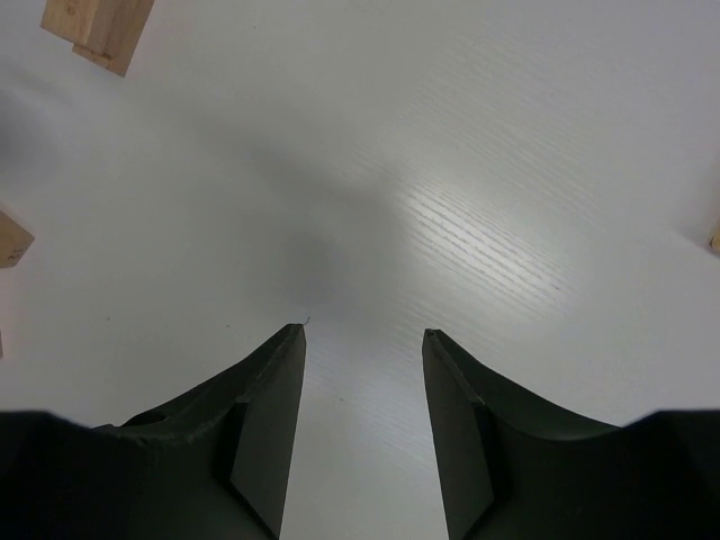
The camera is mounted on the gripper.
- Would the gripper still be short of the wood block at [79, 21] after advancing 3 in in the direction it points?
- yep
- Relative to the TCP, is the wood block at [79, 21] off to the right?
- nope
